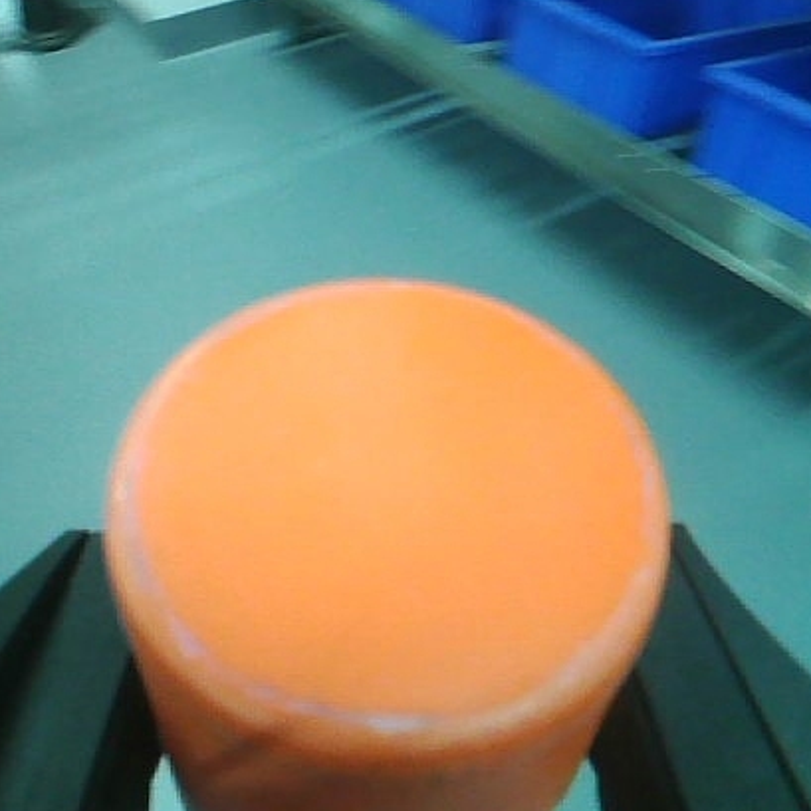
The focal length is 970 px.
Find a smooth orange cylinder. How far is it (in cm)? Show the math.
Pixel: (387, 514)
Endpoints: (108, 555), (667, 555)
Apparent span = 667 - 108 = 559 px
Real span ≈ 5.2 cm
Distance = focal length * real span / apparent span = 970 * 5.2 / 559 = 9.0 cm
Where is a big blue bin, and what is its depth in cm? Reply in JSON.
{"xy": [621, 42], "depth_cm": 150.4}
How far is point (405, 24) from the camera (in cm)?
191.6
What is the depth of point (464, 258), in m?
1.886
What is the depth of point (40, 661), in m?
0.103
